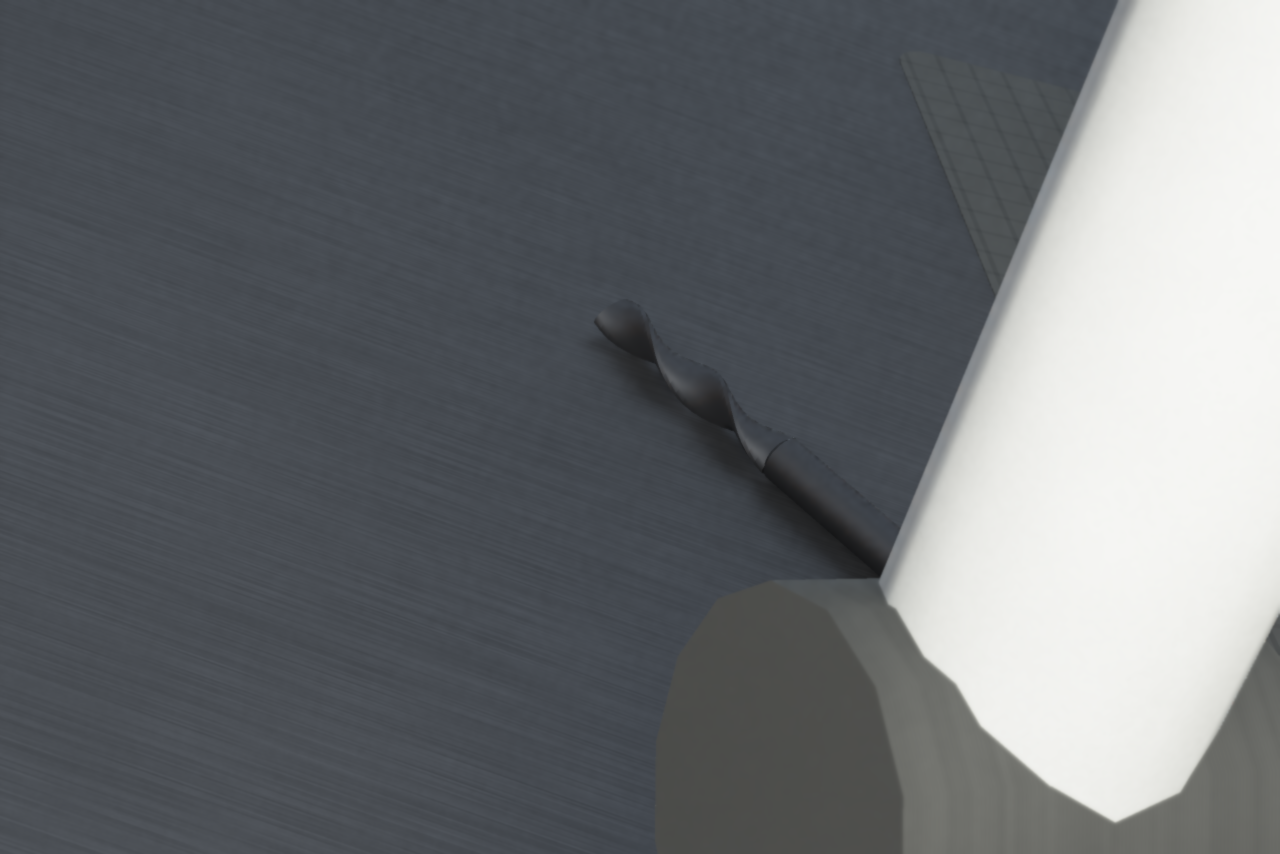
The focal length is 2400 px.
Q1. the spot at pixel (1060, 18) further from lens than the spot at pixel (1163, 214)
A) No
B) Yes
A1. B)

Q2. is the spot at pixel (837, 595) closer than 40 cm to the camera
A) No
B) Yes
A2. B)

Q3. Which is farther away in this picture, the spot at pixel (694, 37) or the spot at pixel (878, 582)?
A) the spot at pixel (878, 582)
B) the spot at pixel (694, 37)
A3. B)

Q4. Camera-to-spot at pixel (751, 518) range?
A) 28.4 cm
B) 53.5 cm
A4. B)

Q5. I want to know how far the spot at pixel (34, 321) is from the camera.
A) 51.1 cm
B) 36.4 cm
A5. A)

